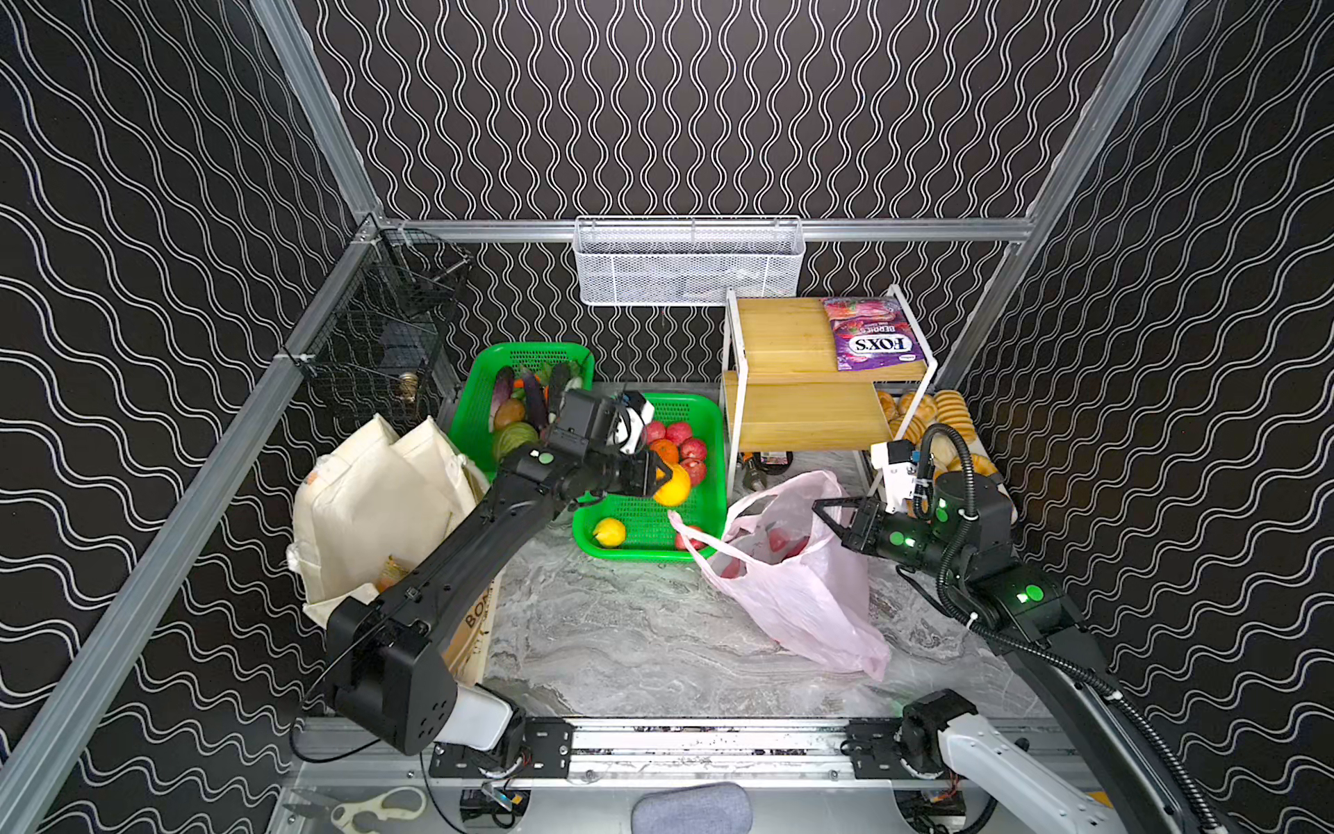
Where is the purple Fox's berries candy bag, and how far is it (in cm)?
(869, 333), 79.8 cm
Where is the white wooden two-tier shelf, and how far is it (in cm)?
(800, 377), 79.0 cm
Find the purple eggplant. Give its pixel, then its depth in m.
(504, 387), 1.175 m
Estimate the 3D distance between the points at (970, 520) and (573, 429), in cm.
42.9
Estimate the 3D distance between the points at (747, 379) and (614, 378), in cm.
55.5
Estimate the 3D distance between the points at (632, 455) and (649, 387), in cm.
58.3
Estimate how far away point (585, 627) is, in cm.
88.0
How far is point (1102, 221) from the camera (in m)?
0.810
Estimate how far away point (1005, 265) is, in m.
1.006
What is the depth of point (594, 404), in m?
0.609
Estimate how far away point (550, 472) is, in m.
0.557
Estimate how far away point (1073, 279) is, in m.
0.869
